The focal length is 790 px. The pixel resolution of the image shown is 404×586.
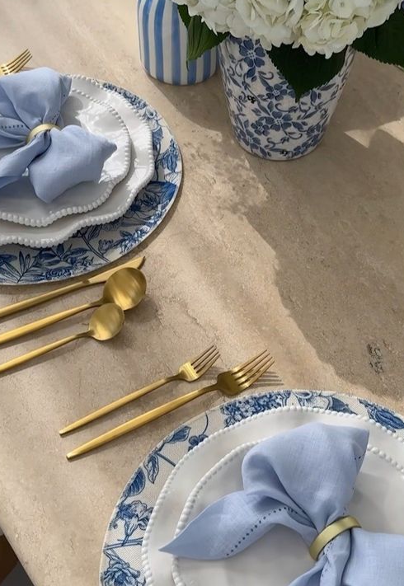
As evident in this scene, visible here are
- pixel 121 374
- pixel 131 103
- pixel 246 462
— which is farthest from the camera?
pixel 131 103

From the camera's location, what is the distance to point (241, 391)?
30.8 inches

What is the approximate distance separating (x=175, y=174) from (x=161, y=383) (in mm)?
305

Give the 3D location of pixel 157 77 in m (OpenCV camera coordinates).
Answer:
(-0.06, -0.29, 1.09)

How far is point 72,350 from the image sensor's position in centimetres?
82

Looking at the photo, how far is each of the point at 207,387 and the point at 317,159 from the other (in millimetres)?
378

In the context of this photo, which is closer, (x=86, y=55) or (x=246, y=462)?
(x=246, y=462)

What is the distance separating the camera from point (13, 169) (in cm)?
87

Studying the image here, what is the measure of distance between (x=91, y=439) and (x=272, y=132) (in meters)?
0.44

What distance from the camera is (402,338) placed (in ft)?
2.75

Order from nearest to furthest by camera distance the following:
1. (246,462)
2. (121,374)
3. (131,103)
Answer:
(246,462), (121,374), (131,103)

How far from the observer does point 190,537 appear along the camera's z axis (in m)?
0.63

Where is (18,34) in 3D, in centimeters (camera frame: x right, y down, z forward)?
(-26, -37, 115)

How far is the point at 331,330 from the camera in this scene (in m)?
0.84

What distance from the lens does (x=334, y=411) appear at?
0.75 meters

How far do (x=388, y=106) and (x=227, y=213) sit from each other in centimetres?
29

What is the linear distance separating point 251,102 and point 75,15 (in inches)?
15.2

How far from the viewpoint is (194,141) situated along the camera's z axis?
1.03 m

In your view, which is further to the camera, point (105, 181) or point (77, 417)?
point (105, 181)

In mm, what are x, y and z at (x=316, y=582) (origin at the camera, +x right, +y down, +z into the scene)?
(91, 230, 612)

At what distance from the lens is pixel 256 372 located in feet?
2.60

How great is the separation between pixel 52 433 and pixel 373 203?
1.57 ft
